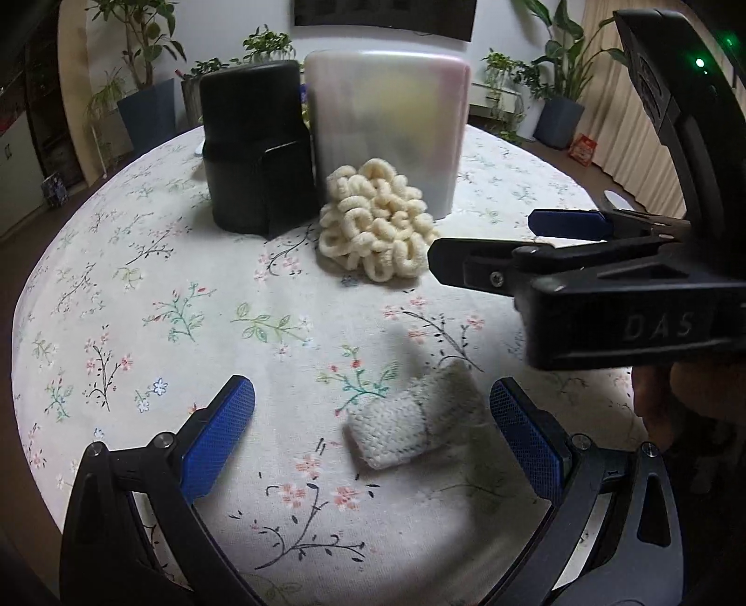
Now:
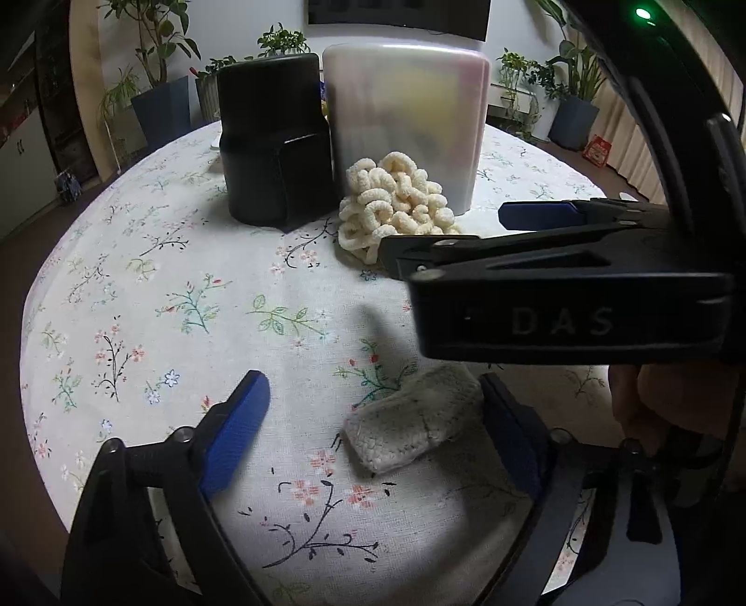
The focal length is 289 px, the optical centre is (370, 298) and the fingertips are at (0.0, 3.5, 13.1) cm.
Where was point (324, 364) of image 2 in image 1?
[307, 370]
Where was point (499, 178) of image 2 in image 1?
[481, 180]
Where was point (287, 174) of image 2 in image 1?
[269, 182]
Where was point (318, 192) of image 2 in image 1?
[299, 199]
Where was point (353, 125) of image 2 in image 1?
[334, 131]
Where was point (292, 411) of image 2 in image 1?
[276, 417]
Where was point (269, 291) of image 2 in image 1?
[253, 299]
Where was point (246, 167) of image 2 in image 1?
[229, 174]
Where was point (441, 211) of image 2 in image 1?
[420, 217]
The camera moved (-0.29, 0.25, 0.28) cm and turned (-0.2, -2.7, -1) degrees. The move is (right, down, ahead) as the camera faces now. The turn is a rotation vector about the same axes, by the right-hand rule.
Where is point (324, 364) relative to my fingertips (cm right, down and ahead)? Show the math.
Same point in image 1: (307, 370)
Lens distortion: small
Without the rotation = (307, 370) rotated by (0.2, 2.7, 1) degrees = (320, 367)
Disparity in x = 320 - 324 = -4 px, too small to triangulate
Estimated depth ~ 12.6 cm
Right of the camera ~ -2.1 cm
Down from the camera ~ 3.0 cm
From the fingertips = (right, down, depth) - fingertips = (-2.1, 3.0, 12.6) - (0.0, 3.5, 13.1) = (-2.1, -0.5, -0.5) cm
Between the fingers? maybe
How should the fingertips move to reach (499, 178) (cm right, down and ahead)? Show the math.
Same point in image 1: (481, 180)
Lens distortion: too large to triangulate
Estimated depth ~ 25.9 cm
Right of the camera ~ 13.3 cm
Down from the camera ~ -12.3 cm
From the fingertips = (right, down, depth) - fingertips = (13.3, -12.3, 25.9) - (0.0, 3.5, 13.1) = (13.3, -15.8, 12.8) cm
Between the fingers? no
